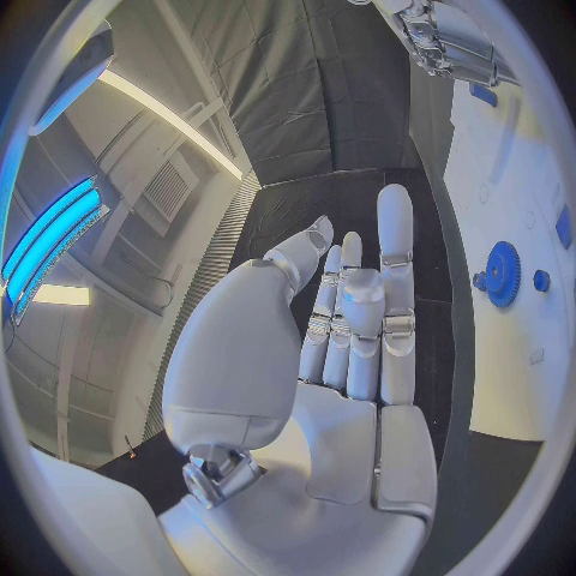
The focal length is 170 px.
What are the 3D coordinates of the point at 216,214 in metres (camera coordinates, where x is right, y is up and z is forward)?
(-0.937, 0.758, 1.850)

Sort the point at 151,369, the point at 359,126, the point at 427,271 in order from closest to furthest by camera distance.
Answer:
the point at 427,271 → the point at 359,126 → the point at 151,369

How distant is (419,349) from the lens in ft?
1.799

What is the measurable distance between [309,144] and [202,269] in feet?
4.163

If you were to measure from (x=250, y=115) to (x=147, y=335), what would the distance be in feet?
6.195

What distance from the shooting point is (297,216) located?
1.123 metres

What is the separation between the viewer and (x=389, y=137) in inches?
32.41

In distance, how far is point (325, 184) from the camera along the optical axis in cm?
116.3

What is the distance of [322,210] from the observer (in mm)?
1045

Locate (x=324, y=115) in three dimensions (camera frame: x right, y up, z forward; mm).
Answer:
(230, 963, 878)

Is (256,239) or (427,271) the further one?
(256,239)

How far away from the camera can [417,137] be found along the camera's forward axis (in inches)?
14.11

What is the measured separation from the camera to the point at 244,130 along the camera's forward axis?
1.109 metres

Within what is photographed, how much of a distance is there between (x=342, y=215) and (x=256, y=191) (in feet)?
3.286

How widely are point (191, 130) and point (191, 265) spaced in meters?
1.135

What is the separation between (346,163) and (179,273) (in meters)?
1.864

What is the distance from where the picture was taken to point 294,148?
114.5 centimetres

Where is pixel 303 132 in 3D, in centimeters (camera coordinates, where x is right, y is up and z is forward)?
(8.9, 95.0, 102.3)

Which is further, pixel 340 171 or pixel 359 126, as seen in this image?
pixel 340 171

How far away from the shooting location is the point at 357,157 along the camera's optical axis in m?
1.039

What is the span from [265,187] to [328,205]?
2.535 feet

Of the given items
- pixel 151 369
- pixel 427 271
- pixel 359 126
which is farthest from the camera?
pixel 151 369
